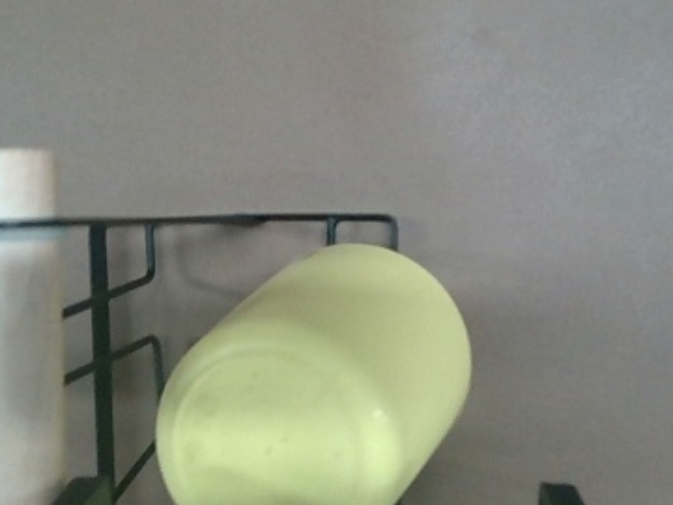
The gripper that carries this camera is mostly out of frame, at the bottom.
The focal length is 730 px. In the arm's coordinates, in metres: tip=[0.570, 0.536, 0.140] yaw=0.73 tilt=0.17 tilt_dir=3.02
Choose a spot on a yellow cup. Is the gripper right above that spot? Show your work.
Yellow cup: pixel (305, 410)
Going straight down, the gripper lands at: (331, 498)
Error right in the image: about 0.000 m
Error up in the image: about 0.025 m
Image right, in the arm's axes = (cos(yaw), sin(yaw)) = (cos(0.73), sin(0.73)) = (0.745, 0.667)
Image up, in the arm's axes = (-sin(yaw), cos(yaw)) = (-0.667, 0.745)
Move = error right * image right + error up * image up = 0.000 * (0.745, 0.667) + 0.025 * (-0.667, 0.745) = (-0.017, 0.019) m
Target = tip + move = (0.570, 0.536) + (-0.017, 0.019) = (0.553, 0.555) m
Distance to move = sqrt((-0.017)^2 + 0.019^2) = 0.025 m
Lined up (within 0.02 m)? 0.025 >= 0.02, so no
